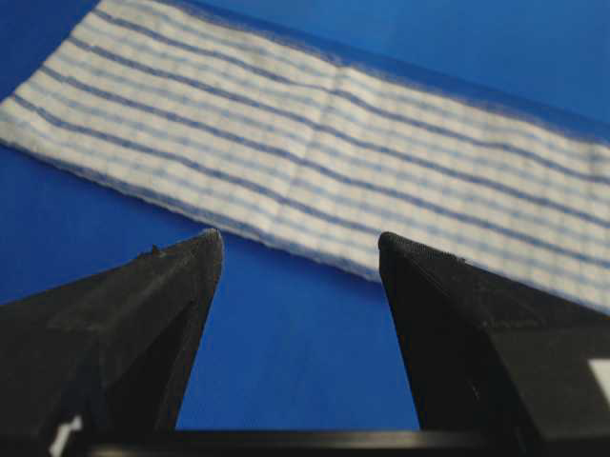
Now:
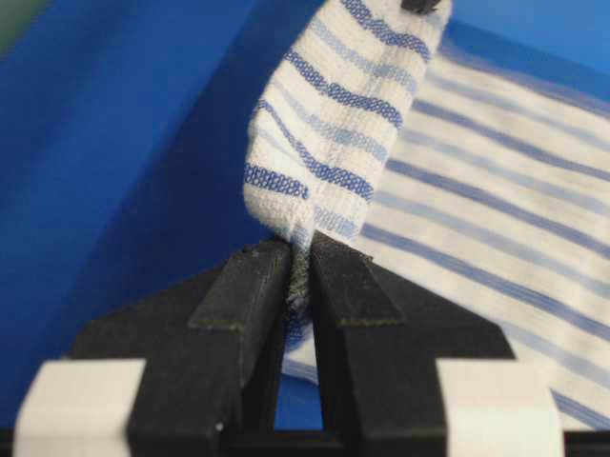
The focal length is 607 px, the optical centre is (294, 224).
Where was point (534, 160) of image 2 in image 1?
[273, 79]
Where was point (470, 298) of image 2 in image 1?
[232, 150]
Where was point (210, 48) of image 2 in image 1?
[72, 22]
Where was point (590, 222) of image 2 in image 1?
[304, 110]
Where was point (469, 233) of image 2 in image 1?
[233, 118]
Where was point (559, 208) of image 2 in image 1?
[286, 104]
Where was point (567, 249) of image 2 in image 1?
[290, 124]
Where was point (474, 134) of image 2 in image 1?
[238, 67]
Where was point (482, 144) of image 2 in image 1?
[243, 71]
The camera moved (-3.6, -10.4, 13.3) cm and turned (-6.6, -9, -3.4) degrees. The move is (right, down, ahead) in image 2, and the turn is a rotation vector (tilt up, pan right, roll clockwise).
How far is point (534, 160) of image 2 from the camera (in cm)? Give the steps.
Same point in image 1: (273, 79)
Lens distortion: small
Corrected for the turn = (273, 79) rotated by (6.6, 9, 3.4) degrees = (381, 3)
Shift in y = 3 - 160 = -157 px
Pixels from centre = 3 - 224 = -221 px
Depth = (focal length · move down - pixels from centre · move ahead) / shift = (607 · (-10.4) - (-221) · 13.3) / (-157) = (-6312.8 - (-2939.3)) / (-157) = -3373.5 / (-157) = 21.5 cm
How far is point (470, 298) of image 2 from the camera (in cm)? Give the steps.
Same point in image 1: (232, 150)
Lens distortion: small
Corrected for the turn = (232, 150) rotated by (6.6, 9, 3.4) degrees = (334, 77)
Shift in y = 77 - 298 = -221 px
Pixels from centre = 77 - 224 = -147 px
Depth = (focal length · move down - pixels from centre · move ahead) / shift = (607 · (-10.4) - (-147) · 13.3) / (-221) = (-6312.8 - (-1955.1)) / (-221) = -4357.7 / (-221) = 19.7 cm
